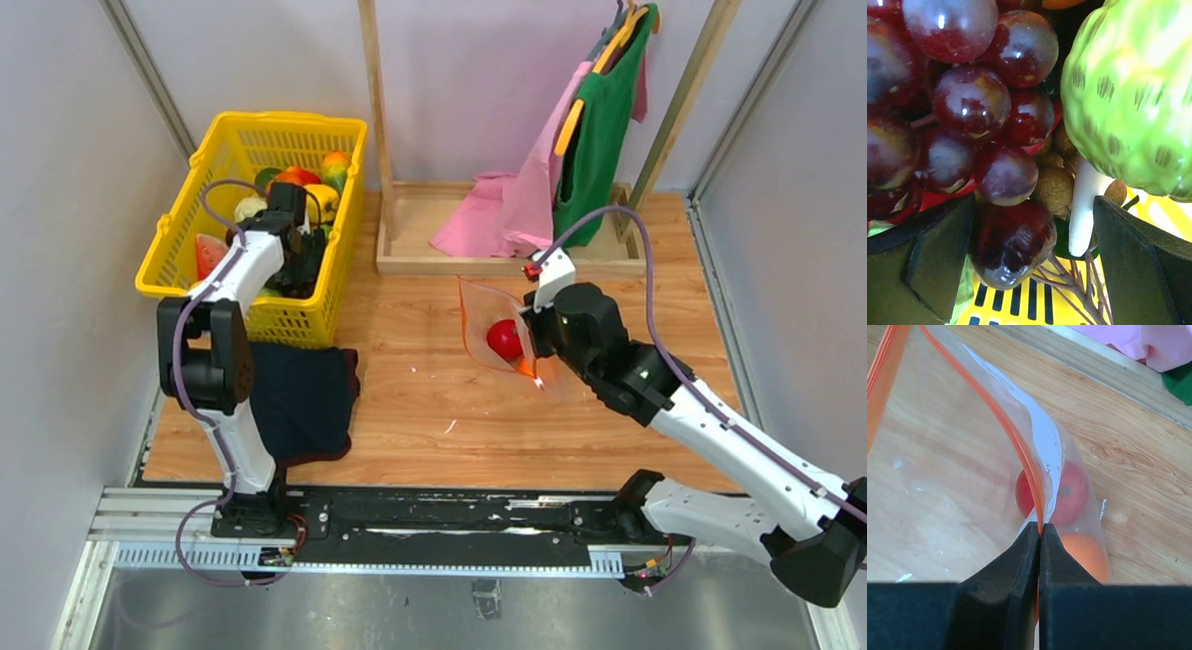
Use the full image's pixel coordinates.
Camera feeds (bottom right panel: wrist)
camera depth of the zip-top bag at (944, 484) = 383 millimetres
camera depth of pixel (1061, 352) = 402 millimetres
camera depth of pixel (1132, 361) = 365 millimetres
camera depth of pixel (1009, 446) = 395 millimetres
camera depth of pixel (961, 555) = 363 millimetres
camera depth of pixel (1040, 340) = 404 millimetres
